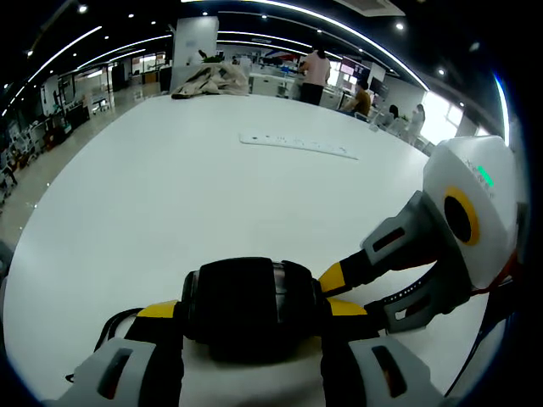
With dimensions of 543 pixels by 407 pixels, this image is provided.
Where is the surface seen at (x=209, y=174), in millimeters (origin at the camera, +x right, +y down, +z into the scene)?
(-75, -61, 256)

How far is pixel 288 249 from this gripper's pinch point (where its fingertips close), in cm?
8.1

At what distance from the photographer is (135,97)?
3.105 metres

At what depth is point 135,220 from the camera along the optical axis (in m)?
0.180

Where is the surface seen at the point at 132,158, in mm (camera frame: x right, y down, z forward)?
(-239, -106, 263)

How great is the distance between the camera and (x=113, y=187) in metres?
0.208

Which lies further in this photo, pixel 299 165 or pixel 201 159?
pixel 299 165

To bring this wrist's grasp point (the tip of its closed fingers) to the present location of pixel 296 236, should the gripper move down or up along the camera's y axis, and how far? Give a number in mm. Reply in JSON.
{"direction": "up", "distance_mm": 34}

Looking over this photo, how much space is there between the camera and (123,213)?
18.3cm

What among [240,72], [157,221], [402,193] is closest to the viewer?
[157,221]

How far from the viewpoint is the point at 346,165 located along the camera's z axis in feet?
1.164

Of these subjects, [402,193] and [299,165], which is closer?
[299,165]

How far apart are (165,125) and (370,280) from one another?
505 mm

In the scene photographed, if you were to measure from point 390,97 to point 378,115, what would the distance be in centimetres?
212.4

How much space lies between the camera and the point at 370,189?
309 mm

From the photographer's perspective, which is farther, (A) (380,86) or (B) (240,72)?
(A) (380,86)

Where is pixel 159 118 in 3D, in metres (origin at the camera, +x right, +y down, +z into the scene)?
(-0.297, -0.283, 0.411)

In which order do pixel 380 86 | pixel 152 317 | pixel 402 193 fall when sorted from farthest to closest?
pixel 380 86 → pixel 402 193 → pixel 152 317

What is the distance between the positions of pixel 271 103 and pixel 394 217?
72.6 centimetres

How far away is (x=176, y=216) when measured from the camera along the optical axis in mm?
195

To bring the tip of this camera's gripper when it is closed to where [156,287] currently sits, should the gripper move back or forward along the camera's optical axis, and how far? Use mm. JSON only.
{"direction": "forward", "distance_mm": 21}

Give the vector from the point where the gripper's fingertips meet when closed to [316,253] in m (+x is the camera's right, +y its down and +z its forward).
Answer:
(0.059, -0.016, 0.076)

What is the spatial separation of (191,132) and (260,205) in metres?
0.260

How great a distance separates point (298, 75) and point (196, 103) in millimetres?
2687

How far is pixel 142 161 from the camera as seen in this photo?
10.21 inches

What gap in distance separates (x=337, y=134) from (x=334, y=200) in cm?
37.0

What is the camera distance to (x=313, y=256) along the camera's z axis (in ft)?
0.615
